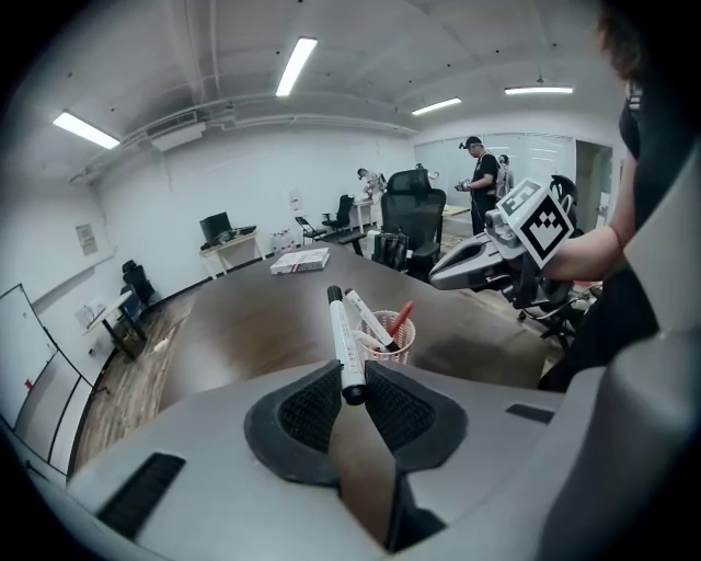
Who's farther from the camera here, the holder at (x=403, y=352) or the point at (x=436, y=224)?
The point at (x=436, y=224) is further.
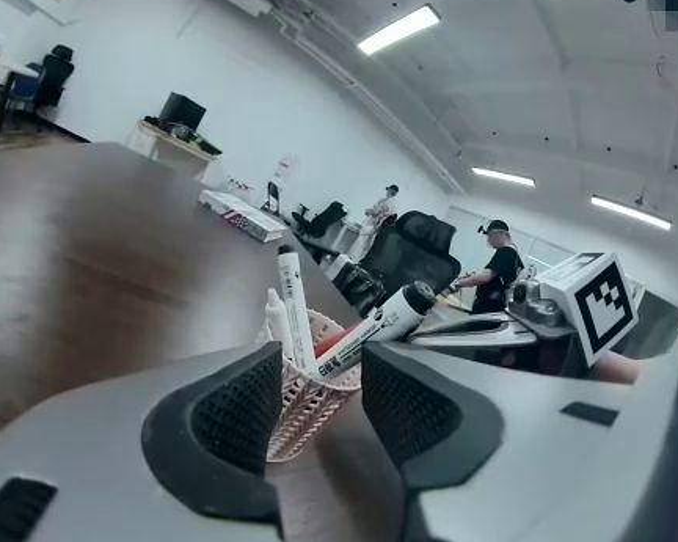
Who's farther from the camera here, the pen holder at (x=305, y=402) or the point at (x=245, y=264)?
The point at (x=245, y=264) is further.
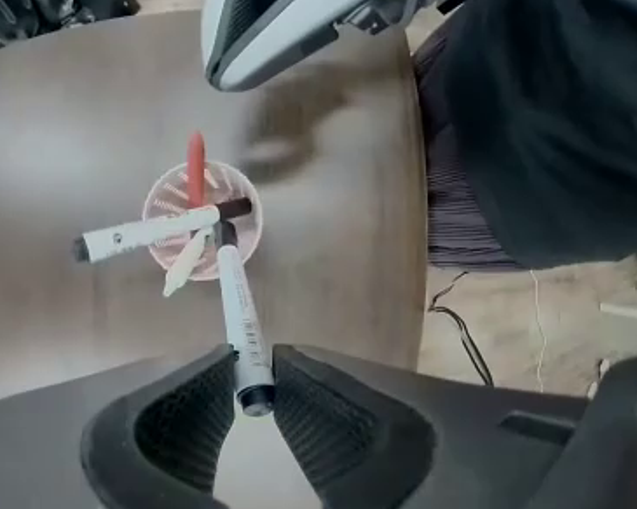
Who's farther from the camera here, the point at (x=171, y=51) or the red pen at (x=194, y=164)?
The point at (x=171, y=51) is further.
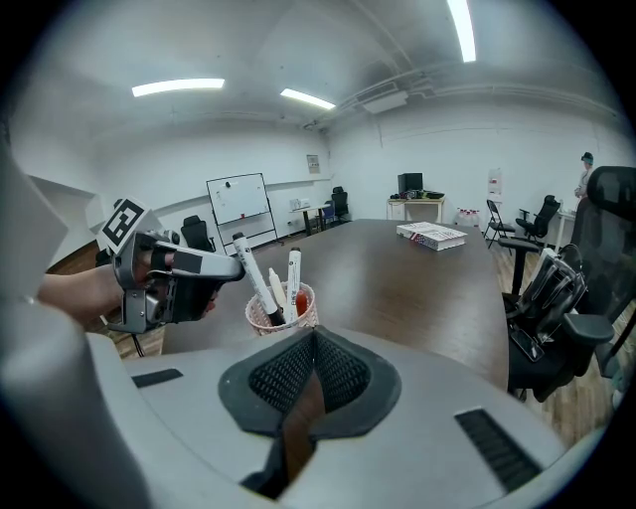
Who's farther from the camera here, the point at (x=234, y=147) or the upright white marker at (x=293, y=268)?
The point at (x=234, y=147) is further.
